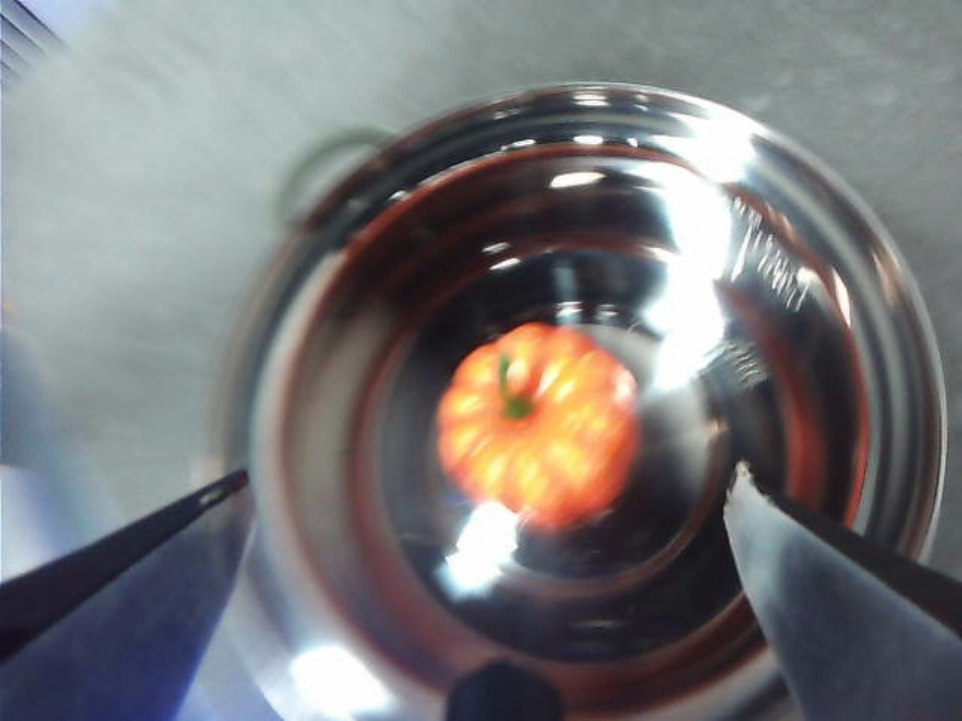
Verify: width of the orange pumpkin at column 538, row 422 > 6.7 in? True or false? false
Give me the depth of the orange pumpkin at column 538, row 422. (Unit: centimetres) That's 25 cm.
